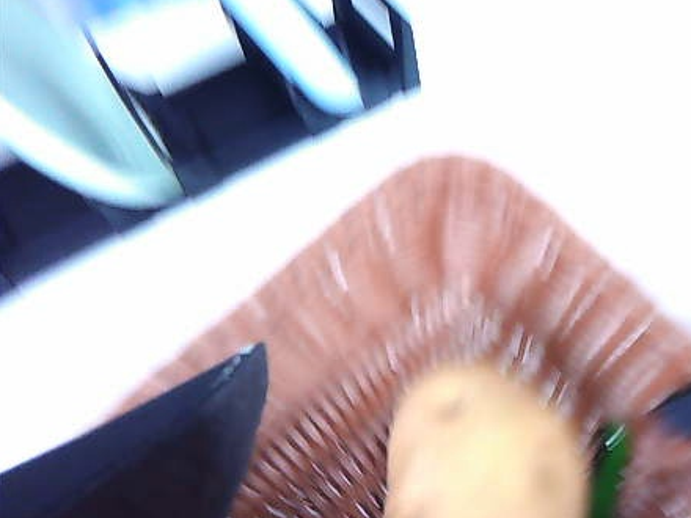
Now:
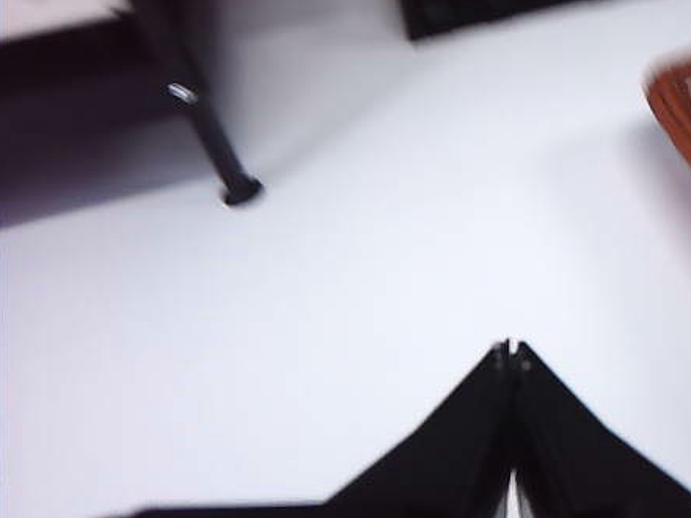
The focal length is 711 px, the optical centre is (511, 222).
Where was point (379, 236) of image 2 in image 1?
out of view
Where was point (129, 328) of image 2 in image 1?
out of view
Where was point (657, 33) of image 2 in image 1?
[212, 266]
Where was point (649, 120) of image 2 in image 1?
hidden
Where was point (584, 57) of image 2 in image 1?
[118, 329]
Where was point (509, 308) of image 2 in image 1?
out of view
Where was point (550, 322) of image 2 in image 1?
out of view
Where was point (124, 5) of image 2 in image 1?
out of view
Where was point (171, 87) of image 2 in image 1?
out of view
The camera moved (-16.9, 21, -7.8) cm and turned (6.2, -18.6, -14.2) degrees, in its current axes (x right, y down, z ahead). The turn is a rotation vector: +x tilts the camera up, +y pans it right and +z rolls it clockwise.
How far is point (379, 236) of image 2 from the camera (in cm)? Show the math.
Same point in image 1: out of view, so can't triangulate
Depth by eye ≈ 46.6 cm
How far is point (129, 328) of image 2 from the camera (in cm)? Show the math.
Same point in image 1: out of view, so can't triangulate
Depth by eye ≈ 43.1 cm
